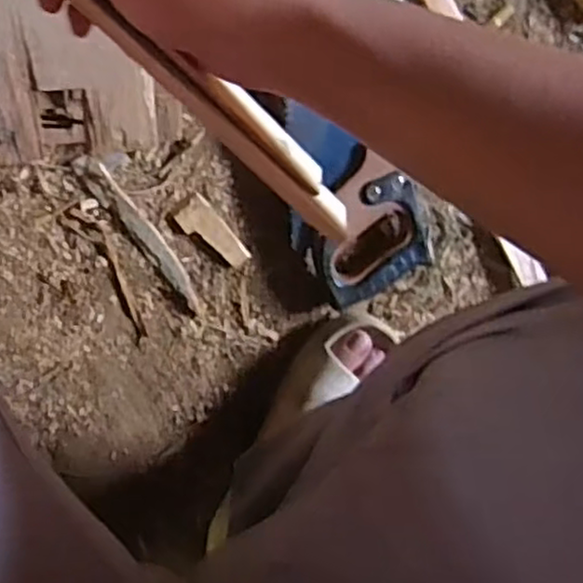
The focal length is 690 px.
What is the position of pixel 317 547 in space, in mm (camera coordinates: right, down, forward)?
(10, 129, 382)

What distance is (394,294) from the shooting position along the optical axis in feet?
2.396

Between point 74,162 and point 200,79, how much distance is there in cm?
35.4

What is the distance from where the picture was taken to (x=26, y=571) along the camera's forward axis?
33.0cm

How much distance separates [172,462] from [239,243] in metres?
0.226

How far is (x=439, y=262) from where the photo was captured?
735mm

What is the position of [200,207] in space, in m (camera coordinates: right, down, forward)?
(-0.090, -0.084, 0.657)

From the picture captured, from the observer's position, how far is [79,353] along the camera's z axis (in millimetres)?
660

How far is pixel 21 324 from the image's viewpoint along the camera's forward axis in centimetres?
63.7

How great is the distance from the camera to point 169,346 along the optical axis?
681 millimetres

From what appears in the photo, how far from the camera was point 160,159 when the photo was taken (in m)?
0.641

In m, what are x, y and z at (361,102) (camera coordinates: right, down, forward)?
(0.027, -0.077, 0.273)

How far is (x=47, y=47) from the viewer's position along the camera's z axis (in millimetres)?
447

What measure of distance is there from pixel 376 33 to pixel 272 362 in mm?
497

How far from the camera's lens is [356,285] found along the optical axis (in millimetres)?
677
